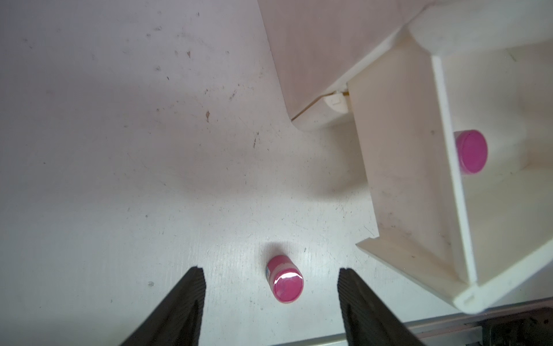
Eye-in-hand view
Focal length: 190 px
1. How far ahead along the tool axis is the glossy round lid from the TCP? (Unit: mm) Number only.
63
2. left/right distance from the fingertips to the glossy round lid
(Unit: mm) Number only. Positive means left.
-9
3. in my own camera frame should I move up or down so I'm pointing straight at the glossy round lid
down
